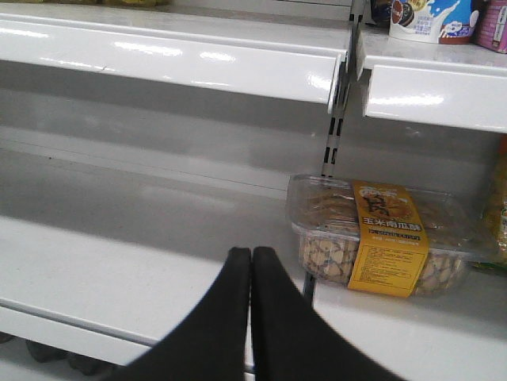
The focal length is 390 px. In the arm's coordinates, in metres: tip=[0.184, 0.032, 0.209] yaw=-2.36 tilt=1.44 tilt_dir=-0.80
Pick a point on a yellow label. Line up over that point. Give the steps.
Yellow label: pixel (393, 245)
Spot straight below the gripper: below the image
Error right in the image ≈ 0.169 m
Error up in the image ≈ 0.254 m
Image right, in the arm's axes = (cos(yaw), sin(yaw)) = (cos(-2.36), sin(-2.36)) = (-0.710, -0.704)
Image up, in the arm's axes = (-sin(yaw), cos(yaw)) = (0.704, -0.710)
Move = error right × image right + error up × image up = 0.169 × (-0.710, -0.704) + 0.254 × (0.704, -0.710) = (0.059, -0.299) m
Target = tip + move = (0.184, 0.032) + (0.059, -0.299) = (0.243, -0.267) m
Length of the move = √(0.059² + (-0.299)²) = 0.305 m
Lined up before the move (within 0.02 m)? 0.305 ≥ 0.02, so no
